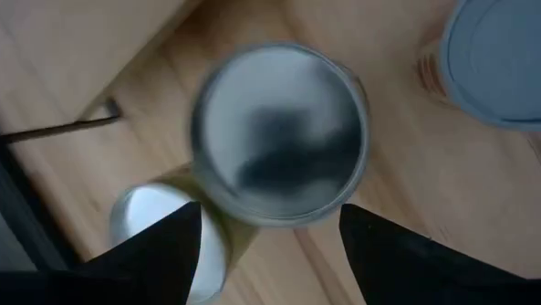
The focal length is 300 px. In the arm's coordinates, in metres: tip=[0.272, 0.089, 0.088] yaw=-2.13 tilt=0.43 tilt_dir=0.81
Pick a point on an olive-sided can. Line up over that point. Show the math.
Olive-sided can: pixel (276, 131)
Going straight down, the gripper lands at: (282, 214)
Offset right in the picture ≈ -0.002 m
Offset up in the picture ≈ 0.032 m
Picture right, in the arm's axes = (cos(yaw), sin(yaw)) = (cos(-2.13), sin(-2.13)) = (-0.531, -0.848)
Picture up, in the arm's axes = (-sin(yaw), cos(yaw)) = (0.848, -0.531)
Move = offset right × picture right + offset up × picture up = -0.002 × (-0.531, -0.848) + 0.032 × (0.848, -0.531) = (0.028, -0.015) m
Goal = tip + move = (0.272, 0.089) + (0.028, -0.015) = (0.300, 0.074) m
Length of the move = √(0.028² + (-0.015)²) = 0.032 m
Lined up before moving (within 0.02 m)? 0.032 ≥ 0.02, so no
